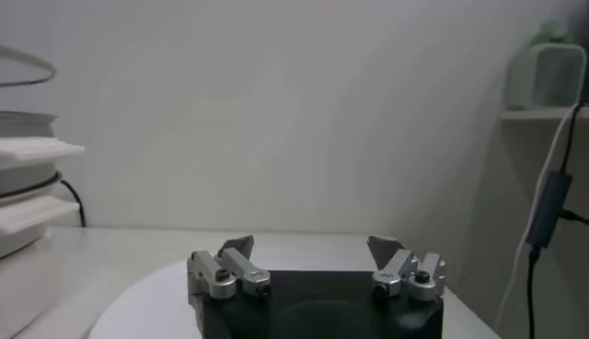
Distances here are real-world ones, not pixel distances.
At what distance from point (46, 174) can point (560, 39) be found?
84.2 cm

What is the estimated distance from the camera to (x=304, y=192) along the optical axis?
0.619 meters

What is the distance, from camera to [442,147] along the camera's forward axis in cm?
63.1

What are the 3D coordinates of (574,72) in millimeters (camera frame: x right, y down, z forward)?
(520, -185, 562)

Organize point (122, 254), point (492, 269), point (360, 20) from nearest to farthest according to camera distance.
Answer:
1. point (122, 254)
2. point (360, 20)
3. point (492, 269)

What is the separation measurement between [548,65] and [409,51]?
257 millimetres

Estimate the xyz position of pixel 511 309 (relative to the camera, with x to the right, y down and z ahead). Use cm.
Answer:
(47.8, 30.9, 66.8)

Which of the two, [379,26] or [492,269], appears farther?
[492,269]

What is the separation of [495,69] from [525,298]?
497 mm

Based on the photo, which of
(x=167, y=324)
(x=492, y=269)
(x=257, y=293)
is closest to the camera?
(x=257, y=293)

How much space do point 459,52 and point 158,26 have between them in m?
0.580

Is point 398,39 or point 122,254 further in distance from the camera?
point 398,39

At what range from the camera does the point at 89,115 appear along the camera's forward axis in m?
0.564

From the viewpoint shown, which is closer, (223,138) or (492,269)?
(223,138)

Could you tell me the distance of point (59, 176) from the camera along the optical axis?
34.5 centimetres

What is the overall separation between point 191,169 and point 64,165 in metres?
0.237

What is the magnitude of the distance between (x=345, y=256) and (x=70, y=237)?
496 millimetres

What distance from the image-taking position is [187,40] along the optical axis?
0.552 m

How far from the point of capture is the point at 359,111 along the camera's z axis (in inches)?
23.63

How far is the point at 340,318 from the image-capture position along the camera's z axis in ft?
0.405

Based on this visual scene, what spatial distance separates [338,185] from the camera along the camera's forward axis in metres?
0.624

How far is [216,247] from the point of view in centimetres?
53.8

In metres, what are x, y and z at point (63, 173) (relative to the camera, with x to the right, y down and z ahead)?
(-0.447, 0.005, 0.570)
